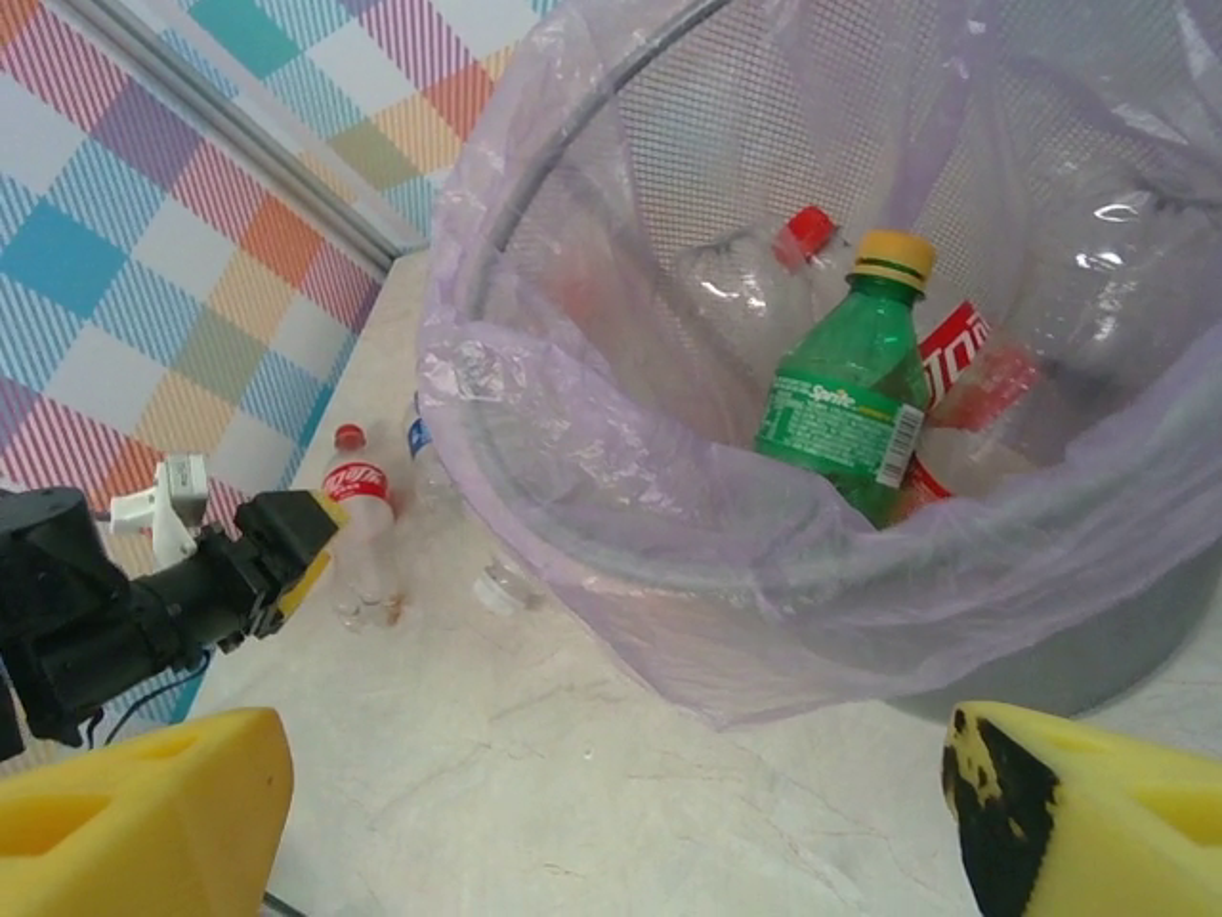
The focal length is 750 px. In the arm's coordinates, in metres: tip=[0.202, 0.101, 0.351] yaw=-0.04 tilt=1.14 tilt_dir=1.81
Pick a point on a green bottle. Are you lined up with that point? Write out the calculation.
Green bottle: at (841, 411)
Where the gripper would land if lowered vertically: (1010, 907)
Error right in the picture ≈ 0.009 m, after correcting for the viewing angle (in raw pixels, the point is left of the landing spot)
Error up in the picture ≈ 0.151 m
Picture right, in the arm's axes = (cos(yaw), sin(yaw)) = (cos(-0.04), sin(-0.04)) = (0.999, -0.040)
Picture up, in the arm's axes = (-sin(yaw), cos(yaw)) = (0.040, 0.999)
Move = error right * picture right + error up * picture up = 0.009 * (0.999, -0.040) + 0.151 * (0.040, 0.999) = (0.015, 0.150) m
Target = tip + move = (0.202, 0.101) + (0.015, 0.150) = (0.217, 0.251) m
Length of the move = sqrt(0.015^2 + 0.150^2) = 0.151 m
Lined up (within 0.02 m)? 0.151 >= 0.02, so no
